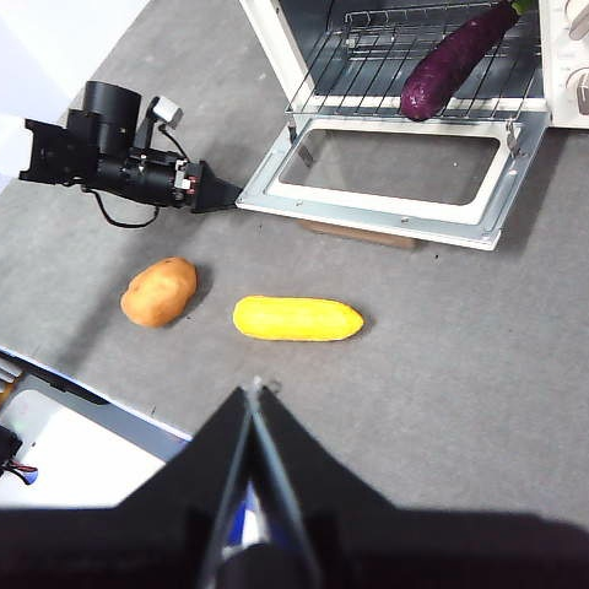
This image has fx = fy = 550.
Length of the rounded orange-brown vegetable @ (158, 293)?
1: 19.7 cm
2: 9.3 cm
Answer: 2
will need to grip the rounded orange-brown vegetable @ (158, 293), how wide is it
1: 3.3 cm
2: 6.4 cm
3: 0.9 cm
4: 1.7 cm
Answer: 2
Estimate depth: the rounded orange-brown vegetable @ (158, 293).
1: 39.8 cm
2: 26.0 cm
3: 60.9 cm
Answer: 3
